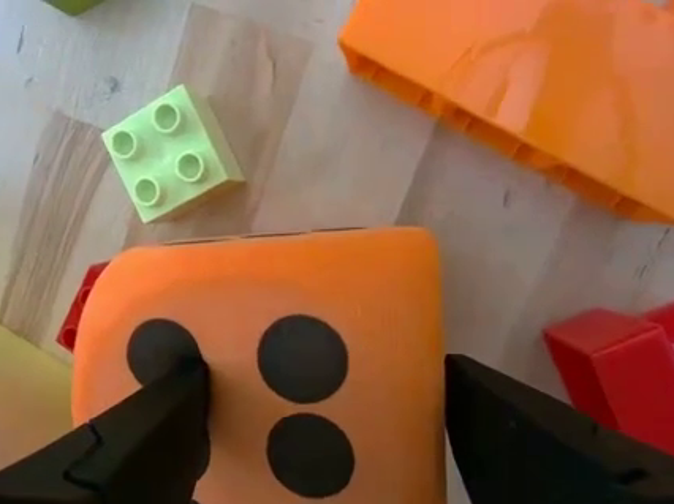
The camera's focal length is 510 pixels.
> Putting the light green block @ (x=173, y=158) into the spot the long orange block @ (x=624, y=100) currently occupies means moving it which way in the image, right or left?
right
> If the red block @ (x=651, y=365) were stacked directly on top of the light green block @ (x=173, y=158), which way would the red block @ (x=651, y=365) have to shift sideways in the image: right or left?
left
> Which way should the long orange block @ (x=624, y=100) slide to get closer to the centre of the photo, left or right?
left
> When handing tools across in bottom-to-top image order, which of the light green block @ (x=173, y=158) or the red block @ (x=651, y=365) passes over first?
the red block
